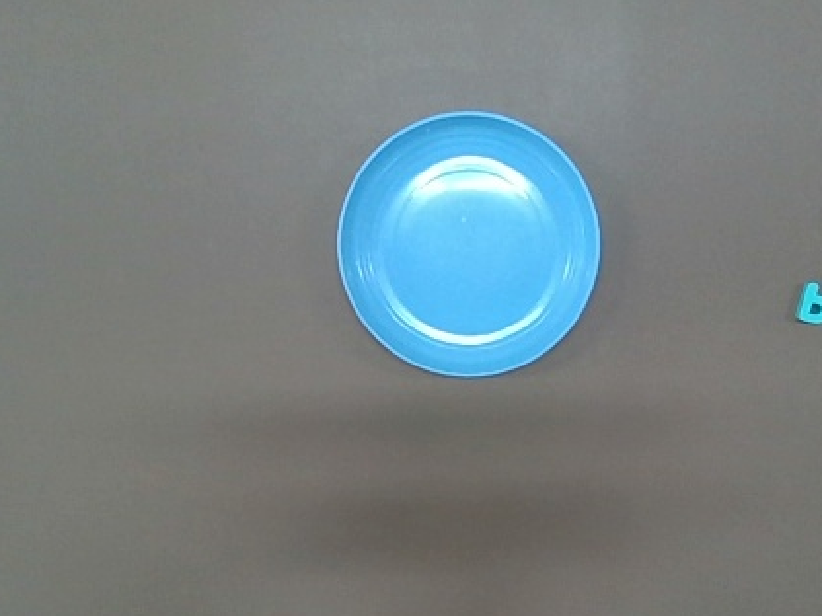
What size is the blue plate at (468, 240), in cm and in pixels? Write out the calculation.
True size ≈ 19.7 cm
Edges: (468, 112), (468, 375)
Size in the image = 375 - 112 = 263 px
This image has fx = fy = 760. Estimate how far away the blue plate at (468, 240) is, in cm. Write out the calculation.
Depth = focal length * true size / size in the image = 760 * 19.7 / 263 = 56.9 cm
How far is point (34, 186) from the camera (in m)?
0.580
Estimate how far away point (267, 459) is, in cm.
62.3
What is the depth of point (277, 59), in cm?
56.4
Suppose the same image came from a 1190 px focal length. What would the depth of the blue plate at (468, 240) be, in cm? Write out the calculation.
Depth = focal length * true size / size in the image = 1190 * 19.7 / 263 = 89.1 cm
